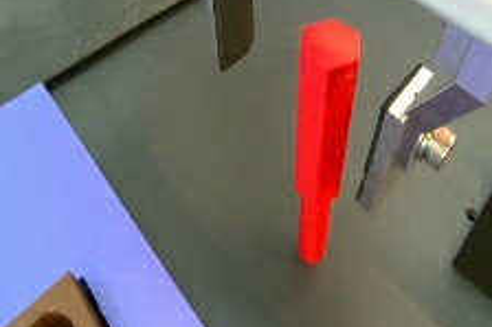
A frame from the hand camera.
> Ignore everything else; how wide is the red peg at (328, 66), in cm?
1.9 cm
